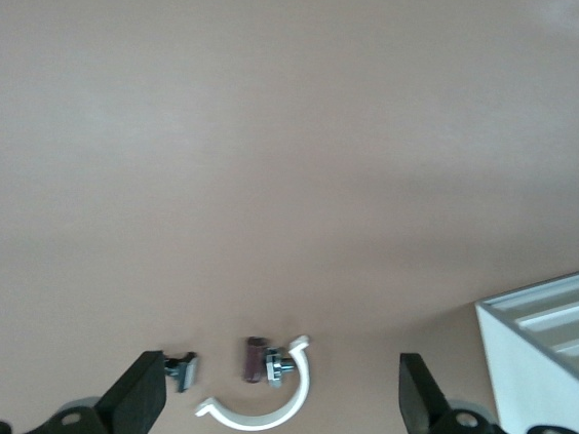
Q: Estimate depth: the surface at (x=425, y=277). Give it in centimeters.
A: 59.2 centimeters
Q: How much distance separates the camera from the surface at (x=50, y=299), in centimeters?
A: 58.8 centimeters
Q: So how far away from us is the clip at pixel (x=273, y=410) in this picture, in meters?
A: 0.620 meters
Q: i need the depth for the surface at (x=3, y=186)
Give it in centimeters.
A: 56.3 centimeters
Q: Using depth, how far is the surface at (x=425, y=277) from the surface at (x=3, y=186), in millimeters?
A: 615 millimeters
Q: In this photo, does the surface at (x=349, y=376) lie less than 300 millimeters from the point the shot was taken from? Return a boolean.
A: false
